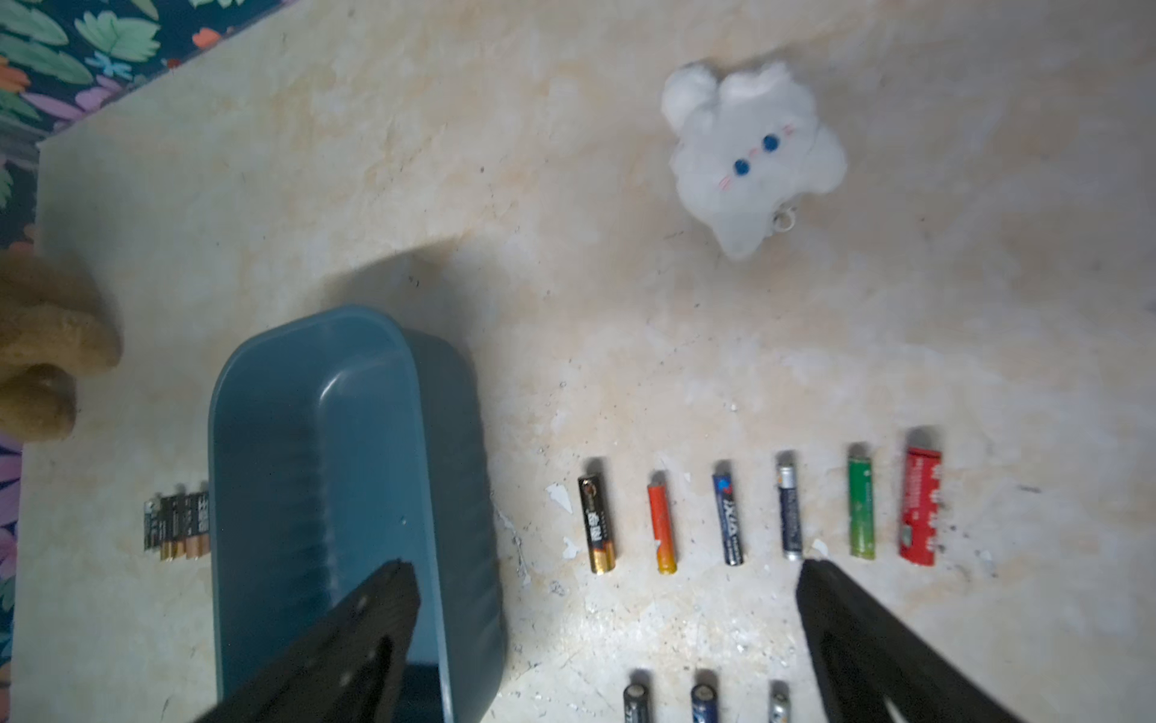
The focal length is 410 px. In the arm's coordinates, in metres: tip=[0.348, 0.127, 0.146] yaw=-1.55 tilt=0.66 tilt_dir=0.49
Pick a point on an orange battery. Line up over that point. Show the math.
Orange battery: pixel (660, 510)
Going straight down, the gripper lands at: (682, 483)
Error right in the image ≈ -0.011 m
Error up in the image ≈ -0.013 m
Image right, in the arm's axes = (cos(yaw), sin(yaw)) = (cos(-1.55), sin(-1.55)) = (0.021, -1.000)
Image up, in the arm's axes = (-sin(yaw), cos(yaw)) = (1.000, 0.021)
Move = error right × image right + error up × image up = -0.011 × (0.021, -1.000) + (-0.013) × (1.000, 0.021) = (-0.013, 0.011) m
Goal = tip + move = (0.348, 0.127) + (-0.013, 0.011) = (0.335, 0.138) m
Distance to move = √((-0.013)² + 0.011²) = 0.017 m
Already lined up (within 0.02 m)? 0.017 < 0.02, so yes
